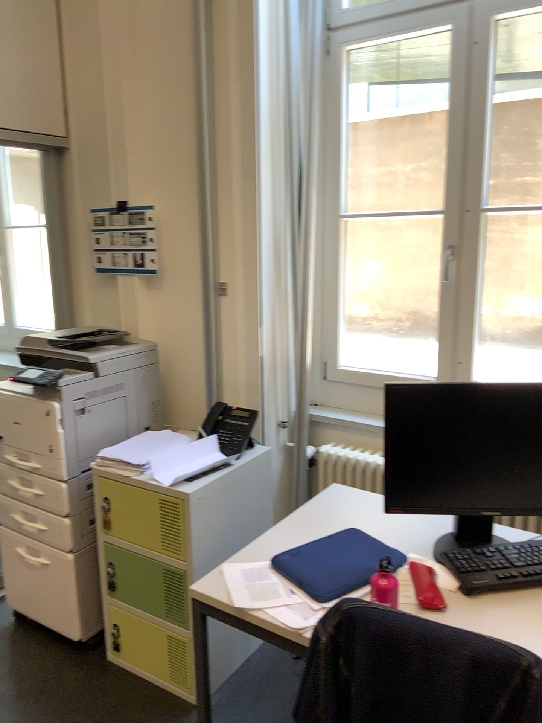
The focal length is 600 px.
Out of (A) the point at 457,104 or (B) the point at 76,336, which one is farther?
(B) the point at 76,336

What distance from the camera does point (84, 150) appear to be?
286cm

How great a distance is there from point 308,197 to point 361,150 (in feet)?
2.28

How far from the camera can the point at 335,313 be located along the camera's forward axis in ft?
9.10

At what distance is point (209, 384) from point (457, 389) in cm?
134

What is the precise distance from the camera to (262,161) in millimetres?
2445

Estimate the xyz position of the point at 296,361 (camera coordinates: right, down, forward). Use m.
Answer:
(0.11, 0.03, 2.59)

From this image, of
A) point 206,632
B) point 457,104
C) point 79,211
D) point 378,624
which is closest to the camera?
point 378,624

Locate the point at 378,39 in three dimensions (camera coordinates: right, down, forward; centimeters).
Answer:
(45, -130, 249)

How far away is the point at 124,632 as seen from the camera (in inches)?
91.3

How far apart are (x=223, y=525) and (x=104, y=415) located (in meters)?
0.65

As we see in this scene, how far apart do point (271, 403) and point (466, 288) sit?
939mm

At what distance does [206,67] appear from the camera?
2.37 metres

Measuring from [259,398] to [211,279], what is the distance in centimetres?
54

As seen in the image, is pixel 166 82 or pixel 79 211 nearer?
pixel 166 82

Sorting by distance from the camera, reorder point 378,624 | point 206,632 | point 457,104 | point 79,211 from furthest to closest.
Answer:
point 79,211
point 457,104
point 206,632
point 378,624

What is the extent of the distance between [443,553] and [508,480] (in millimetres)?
294

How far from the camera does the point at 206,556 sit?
2105mm

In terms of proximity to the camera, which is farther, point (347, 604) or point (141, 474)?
point (141, 474)

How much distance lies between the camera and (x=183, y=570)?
2057 mm

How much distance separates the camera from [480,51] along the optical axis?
2305 mm

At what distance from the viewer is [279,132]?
2.51 m

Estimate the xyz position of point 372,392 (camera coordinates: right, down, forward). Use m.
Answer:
(0.49, 0.18, 2.83)
